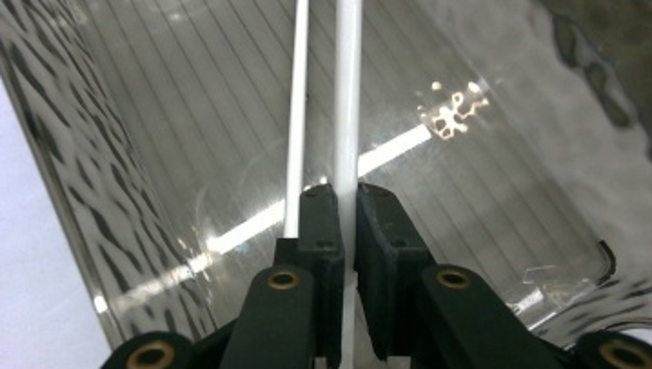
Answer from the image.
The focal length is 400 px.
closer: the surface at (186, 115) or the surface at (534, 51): surface at (534, 51)
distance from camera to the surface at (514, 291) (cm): 15.4
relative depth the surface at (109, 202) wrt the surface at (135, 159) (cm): -4.9
